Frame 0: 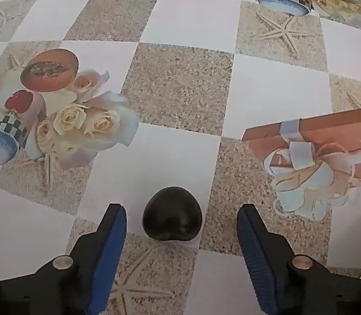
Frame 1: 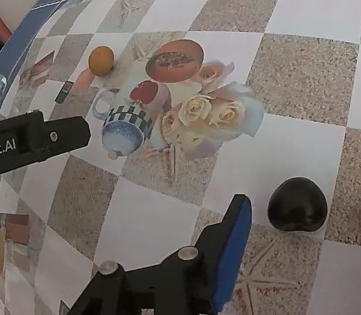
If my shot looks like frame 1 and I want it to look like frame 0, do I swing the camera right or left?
Right.
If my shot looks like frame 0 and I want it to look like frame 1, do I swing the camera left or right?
Left.
